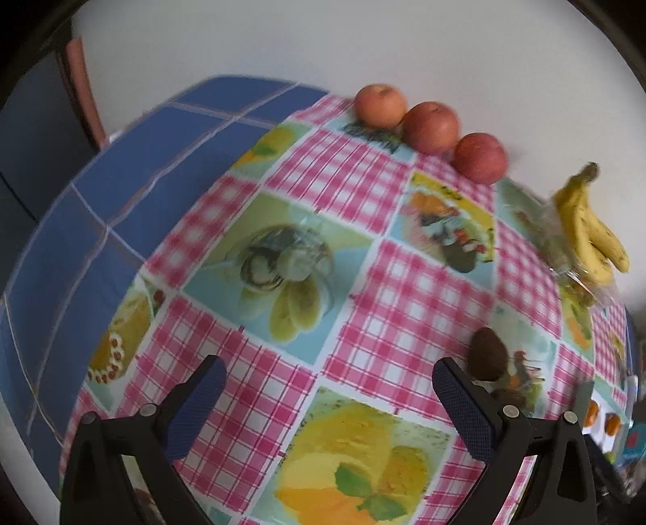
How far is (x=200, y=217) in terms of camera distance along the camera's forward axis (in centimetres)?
19.7

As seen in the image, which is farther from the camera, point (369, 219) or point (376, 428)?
point (369, 219)

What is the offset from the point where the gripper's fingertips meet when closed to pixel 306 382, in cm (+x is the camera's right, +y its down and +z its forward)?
(-1.4, 3.0, 2.5)

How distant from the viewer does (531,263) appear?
0.740ft

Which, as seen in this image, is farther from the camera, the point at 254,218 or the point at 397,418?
the point at 254,218

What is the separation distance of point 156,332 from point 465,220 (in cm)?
30.5

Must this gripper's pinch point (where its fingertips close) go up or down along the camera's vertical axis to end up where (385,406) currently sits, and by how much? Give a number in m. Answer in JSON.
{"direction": "down", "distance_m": 0.050}

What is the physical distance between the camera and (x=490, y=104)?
0.756ft

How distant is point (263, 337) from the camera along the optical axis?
6.44 inches

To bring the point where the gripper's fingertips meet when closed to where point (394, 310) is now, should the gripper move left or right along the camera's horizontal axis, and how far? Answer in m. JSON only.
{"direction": "right", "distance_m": 0.052}

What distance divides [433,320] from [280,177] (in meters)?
0.19

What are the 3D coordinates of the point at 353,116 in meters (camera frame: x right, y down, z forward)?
(0.037, -0.242, 0.297)

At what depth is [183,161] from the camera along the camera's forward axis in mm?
225

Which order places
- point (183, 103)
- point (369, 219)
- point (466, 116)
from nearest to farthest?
point (369, 219), point (466, 116), point (183, 103)

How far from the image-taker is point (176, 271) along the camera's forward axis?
17.3 centimetres

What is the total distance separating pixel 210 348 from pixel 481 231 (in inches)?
10.95

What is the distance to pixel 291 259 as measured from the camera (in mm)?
190

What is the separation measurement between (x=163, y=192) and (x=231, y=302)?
0.499ft

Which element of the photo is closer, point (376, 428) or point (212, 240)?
point (376, 428)

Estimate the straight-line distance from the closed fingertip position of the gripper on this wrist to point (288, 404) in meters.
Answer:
0.05

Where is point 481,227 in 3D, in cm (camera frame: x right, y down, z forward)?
(17.0, -6.2, 23.0)

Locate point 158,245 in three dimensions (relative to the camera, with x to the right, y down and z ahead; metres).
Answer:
(-0.149, -0.034, 0.180)

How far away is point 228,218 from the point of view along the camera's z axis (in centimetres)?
19.9

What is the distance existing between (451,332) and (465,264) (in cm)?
6.9

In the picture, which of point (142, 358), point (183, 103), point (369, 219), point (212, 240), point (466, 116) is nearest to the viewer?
point (142, 358)

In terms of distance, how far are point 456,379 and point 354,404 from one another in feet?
0.28

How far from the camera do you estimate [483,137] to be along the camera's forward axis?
22.9 centimetres
